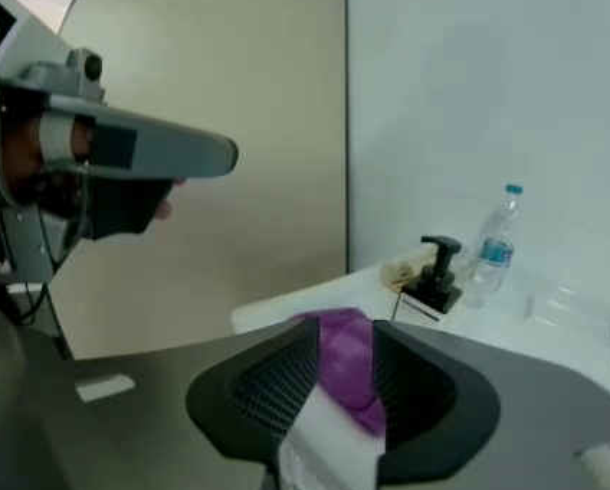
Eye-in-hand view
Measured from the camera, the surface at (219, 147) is 11.3 centimetres away.
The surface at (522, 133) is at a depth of 27.2 centimetres.
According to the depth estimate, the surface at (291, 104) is 59.3 centimetres from the camera.
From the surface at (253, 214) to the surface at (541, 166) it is 71.6 centimetres.
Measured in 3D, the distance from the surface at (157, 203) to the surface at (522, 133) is 59.7 centimetres.
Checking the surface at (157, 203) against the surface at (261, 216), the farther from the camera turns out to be the surface at (261, 216).
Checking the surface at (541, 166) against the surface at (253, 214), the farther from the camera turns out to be the surface at (253, 214).
